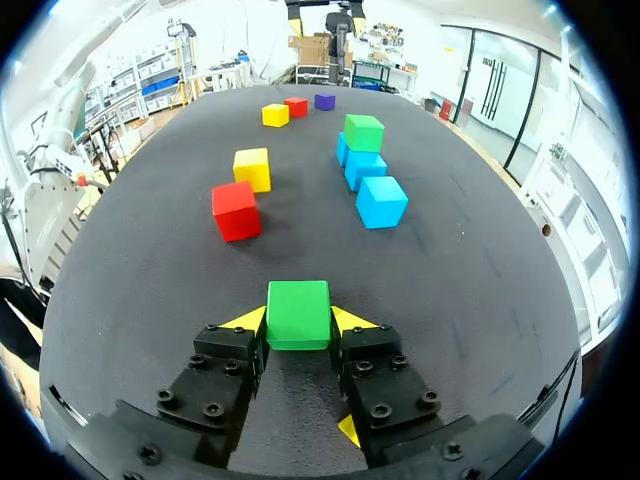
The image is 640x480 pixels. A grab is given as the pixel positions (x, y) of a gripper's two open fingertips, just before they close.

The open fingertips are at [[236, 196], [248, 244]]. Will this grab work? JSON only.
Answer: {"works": true}

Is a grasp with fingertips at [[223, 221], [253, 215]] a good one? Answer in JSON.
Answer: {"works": false, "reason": "too_narrow"}

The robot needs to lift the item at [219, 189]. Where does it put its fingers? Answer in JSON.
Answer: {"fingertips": [[206, 226], [271, 210]]}

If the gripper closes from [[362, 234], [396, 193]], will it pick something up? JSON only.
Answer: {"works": true}

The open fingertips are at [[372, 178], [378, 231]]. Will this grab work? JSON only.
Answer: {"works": false, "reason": "blocked"}

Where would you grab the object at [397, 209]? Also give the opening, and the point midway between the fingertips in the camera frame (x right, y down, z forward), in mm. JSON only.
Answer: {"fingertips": [[337, 211], [411, 206]], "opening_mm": 70, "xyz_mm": [59, -21, 168]}

